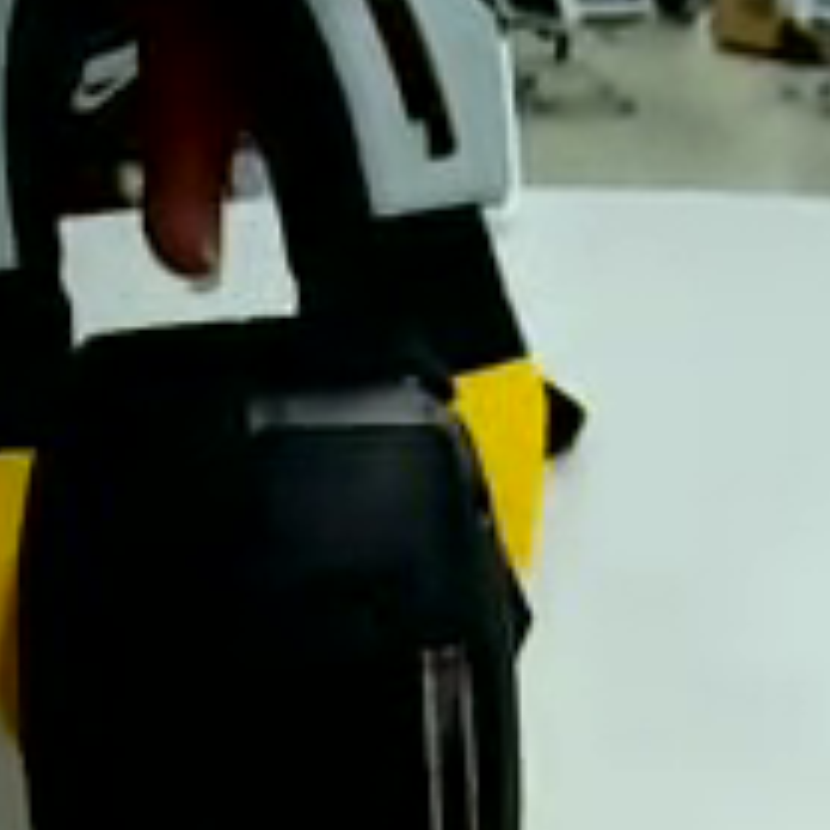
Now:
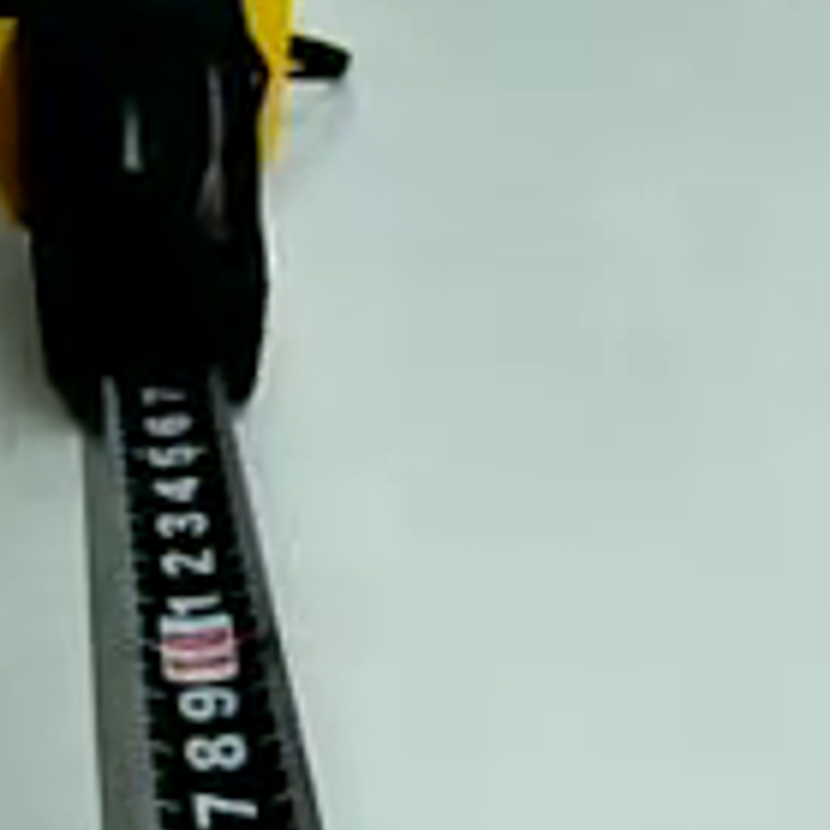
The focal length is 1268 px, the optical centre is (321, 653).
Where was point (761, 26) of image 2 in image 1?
out of view
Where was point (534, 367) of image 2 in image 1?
out of view
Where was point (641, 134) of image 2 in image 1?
out of view
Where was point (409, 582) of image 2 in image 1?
out of view
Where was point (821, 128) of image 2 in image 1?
out of view
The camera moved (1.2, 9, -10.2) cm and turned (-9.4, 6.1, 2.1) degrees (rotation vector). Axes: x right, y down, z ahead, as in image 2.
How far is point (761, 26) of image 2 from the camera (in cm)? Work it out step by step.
Same point in image 1: out of view, so can't triangulate
Estimated depth ≈ 45.9 cm
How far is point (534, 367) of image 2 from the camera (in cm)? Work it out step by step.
Same point in image 1: out of view, so can't triangulate
Estimated depth ≈ 26.9 cm
